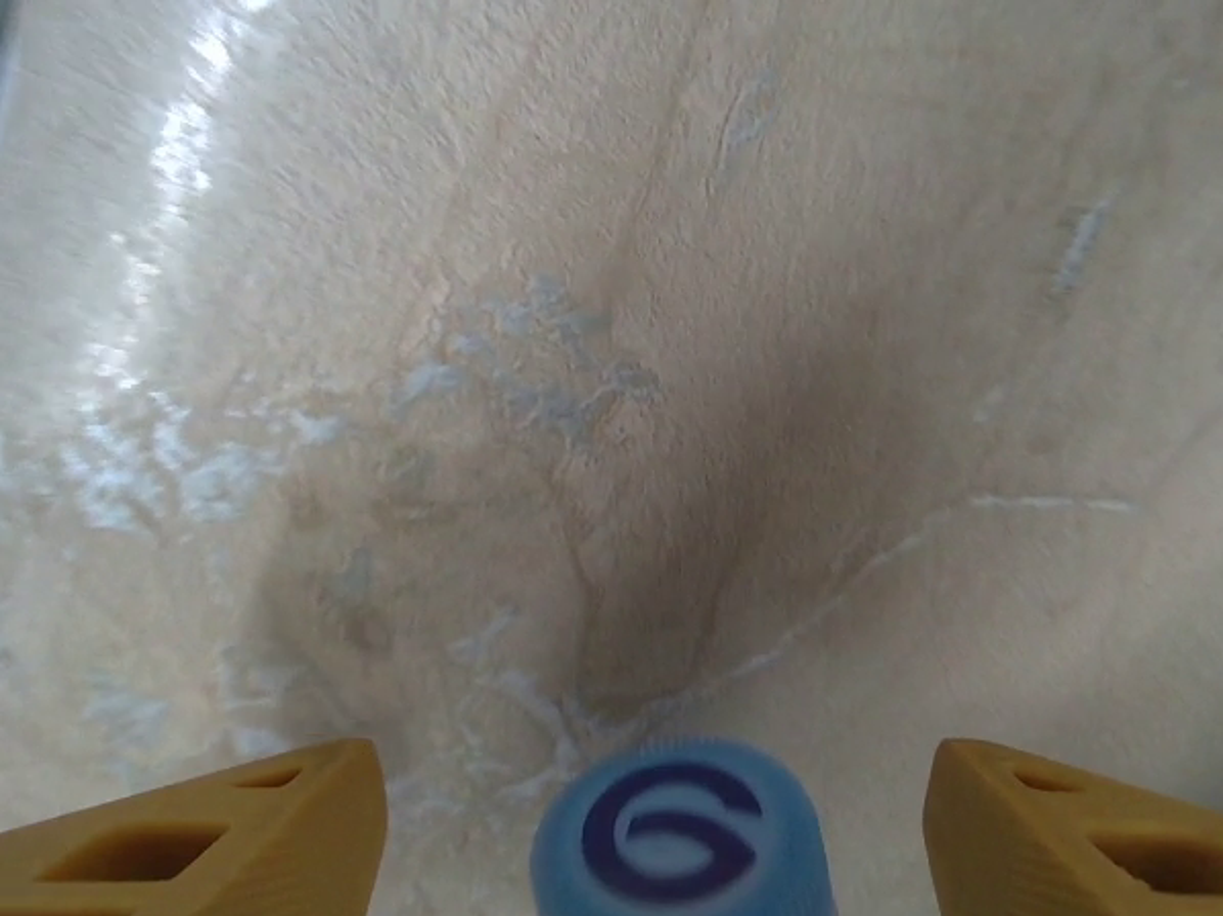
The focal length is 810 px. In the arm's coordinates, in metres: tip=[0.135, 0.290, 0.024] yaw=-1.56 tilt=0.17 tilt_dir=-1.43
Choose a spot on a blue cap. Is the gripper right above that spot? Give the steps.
Blue cap: at (686, 855)
Where the gripper would land: (655, 776)
Error right in the image ≈ 0.001 m
Error up in the image ≈ 0.001 m
Image right, in the arm's axes = (cos(yaw), sin(yaw)) = (cos(-1.56), sin(-1.56)) = (0.011, -1.000)
Image up, in the arm's axes = (-sin(yaw), cos(yaw)) = (1.000, 0.011)
Move = error right × image right + error up × image up = 0.001 × (0.011, -1.000) + 0.001 × (1.000, 0.011) = (0.001, -0.001) m
Goal = tip + move = (0.135, 0.290) + (0.001, -0.001) = (0.136, 0.289) m
Length of the move = √(0.001² + (-0.001)²) = 0.001 m
Lined up (within 0.02 m)? 0.001 < 0.02, so yes
